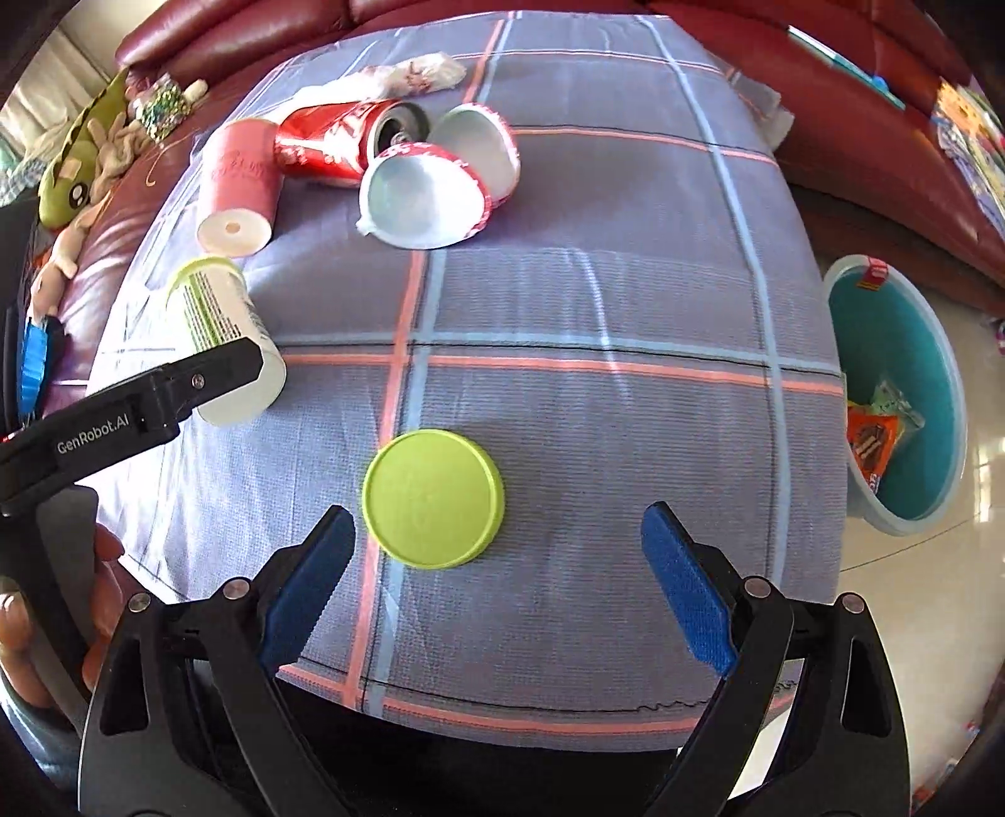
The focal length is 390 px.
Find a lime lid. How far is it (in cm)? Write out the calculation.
Position in the image: (434, 503)
Endpoints: (433, 429), (433, 568)
Apparent size = 568 - 429 = 139 px
Actual size ≈ 5.3 cm
Distance from the camera = focal length · actual size / apparent size = 390 · 5.3 / 139 = 14.9 cm
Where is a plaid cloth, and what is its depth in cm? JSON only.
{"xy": [629, 339], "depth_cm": 15.5}
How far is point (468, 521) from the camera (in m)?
0.136
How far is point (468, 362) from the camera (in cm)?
16.3
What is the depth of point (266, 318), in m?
0.189
